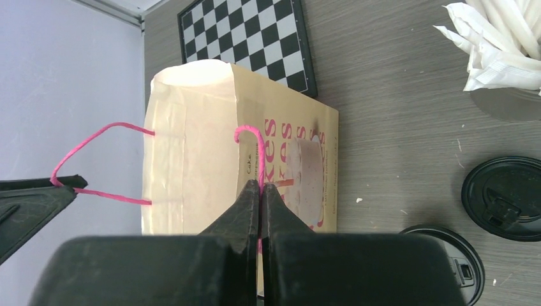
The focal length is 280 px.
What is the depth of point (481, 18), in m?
0.183
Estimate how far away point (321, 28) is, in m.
0.470
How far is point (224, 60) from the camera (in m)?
0.572
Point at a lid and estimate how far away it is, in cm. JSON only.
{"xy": [502, 183], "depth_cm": 31.0}
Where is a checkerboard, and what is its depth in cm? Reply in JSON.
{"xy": [247, 33], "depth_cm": 54.0}
